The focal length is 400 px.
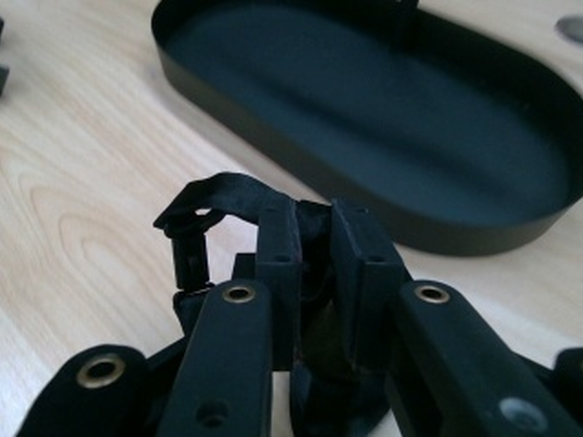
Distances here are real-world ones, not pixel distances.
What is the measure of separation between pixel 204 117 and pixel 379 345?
20.6cm

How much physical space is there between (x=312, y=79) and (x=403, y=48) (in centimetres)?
7.3

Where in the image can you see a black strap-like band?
(214, 195)

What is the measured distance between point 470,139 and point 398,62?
0.083 meters

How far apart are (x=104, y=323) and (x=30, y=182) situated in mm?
104

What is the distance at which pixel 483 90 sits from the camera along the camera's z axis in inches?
10.45

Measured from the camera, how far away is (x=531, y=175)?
22.5 centimetres

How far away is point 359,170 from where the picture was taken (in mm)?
226

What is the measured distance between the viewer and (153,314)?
6.98 inches

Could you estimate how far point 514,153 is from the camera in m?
0.235

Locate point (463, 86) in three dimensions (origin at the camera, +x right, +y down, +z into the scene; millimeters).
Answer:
(116, -89, 270)

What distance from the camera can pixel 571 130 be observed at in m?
0.226

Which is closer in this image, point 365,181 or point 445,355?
point 445,355

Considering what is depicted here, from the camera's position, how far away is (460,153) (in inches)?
9.21

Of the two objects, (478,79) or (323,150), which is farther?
(478,79)

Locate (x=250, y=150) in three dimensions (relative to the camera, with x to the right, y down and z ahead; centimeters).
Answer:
(-2.4, -4.1, 23.6)

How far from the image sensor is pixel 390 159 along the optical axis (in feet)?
0.757

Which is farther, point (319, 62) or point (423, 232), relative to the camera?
point (319, 62)
